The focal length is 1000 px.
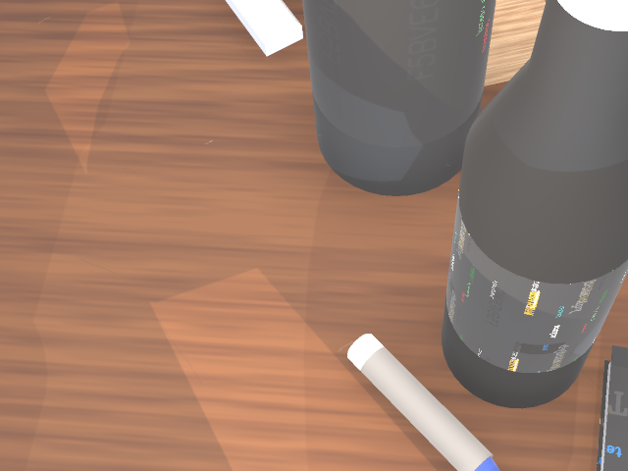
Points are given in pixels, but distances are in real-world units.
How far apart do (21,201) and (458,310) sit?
221mm

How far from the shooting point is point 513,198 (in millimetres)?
282

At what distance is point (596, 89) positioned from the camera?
0.800 feet

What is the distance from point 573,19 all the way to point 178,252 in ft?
0.845

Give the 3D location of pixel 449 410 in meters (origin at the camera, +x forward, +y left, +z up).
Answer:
(0.406, -0.055, -0.071)

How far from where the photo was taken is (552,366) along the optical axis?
36.6 cm

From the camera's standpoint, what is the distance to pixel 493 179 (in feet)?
0.936

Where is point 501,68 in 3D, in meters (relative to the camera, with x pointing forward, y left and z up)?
(0.474, -0.089, 0.079)

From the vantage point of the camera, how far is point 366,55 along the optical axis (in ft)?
1.222

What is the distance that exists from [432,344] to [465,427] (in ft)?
0.124

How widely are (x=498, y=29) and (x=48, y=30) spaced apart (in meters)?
0.231

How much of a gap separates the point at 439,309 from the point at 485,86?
0.397 ft

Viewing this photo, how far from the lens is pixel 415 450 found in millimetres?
399

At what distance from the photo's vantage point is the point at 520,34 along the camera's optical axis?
1.493 feet

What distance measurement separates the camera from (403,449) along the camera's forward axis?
400mm

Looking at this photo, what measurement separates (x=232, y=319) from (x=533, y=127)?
0.202m

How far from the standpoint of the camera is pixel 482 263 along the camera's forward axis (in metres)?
0.317

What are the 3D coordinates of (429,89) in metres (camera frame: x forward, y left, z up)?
(0.389, -0.045, 0.057)
